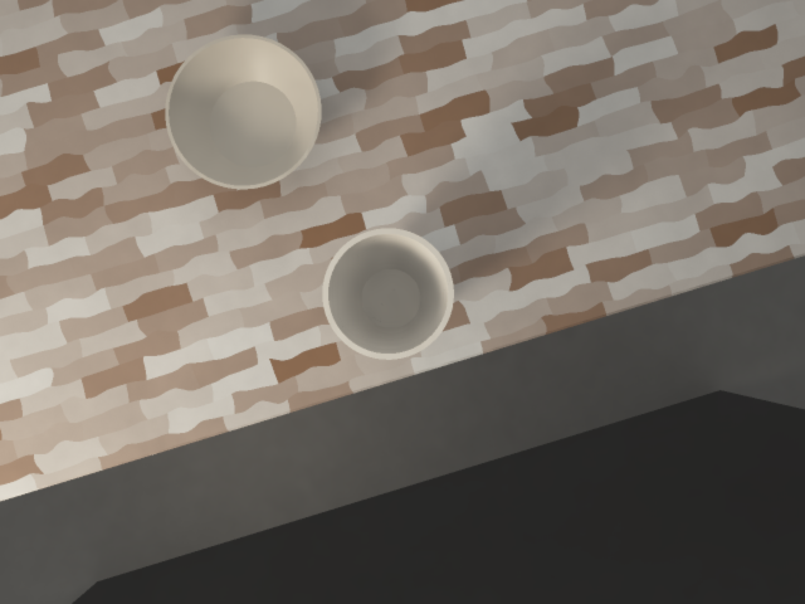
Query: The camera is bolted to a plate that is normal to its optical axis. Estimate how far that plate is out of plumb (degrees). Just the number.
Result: 88
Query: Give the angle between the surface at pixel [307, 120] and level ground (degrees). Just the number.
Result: 50
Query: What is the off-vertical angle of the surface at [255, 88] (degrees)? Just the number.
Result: 89
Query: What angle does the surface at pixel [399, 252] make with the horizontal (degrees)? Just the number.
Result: 80
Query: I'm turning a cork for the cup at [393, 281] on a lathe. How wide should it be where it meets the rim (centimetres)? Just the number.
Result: 7.4
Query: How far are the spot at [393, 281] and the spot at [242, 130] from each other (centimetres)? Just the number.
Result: 16.5
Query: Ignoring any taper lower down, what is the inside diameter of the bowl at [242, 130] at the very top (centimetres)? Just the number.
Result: 10.9
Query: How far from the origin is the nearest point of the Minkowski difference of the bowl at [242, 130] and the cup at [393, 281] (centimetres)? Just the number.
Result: 7.9
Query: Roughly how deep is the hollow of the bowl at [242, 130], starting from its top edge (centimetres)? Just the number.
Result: 2.6
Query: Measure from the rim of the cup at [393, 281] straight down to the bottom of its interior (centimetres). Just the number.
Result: 8.8
